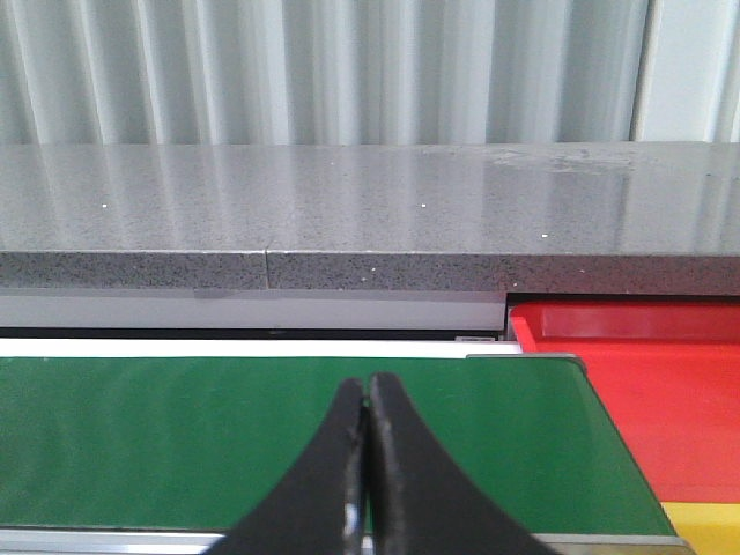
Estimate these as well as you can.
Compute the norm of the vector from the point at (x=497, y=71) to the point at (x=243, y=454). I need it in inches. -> around 32 inches
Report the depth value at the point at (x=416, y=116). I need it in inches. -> around 38 inches
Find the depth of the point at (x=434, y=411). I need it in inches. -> around 13 inches
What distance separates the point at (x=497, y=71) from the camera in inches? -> around 37 inches
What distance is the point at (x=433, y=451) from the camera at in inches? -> around 3 inches
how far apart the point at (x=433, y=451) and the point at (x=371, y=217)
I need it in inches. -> around 21 inches
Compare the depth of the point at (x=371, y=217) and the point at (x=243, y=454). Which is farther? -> the point at (x=371, y=217)
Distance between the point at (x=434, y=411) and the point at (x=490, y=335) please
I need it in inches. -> around 10 inches
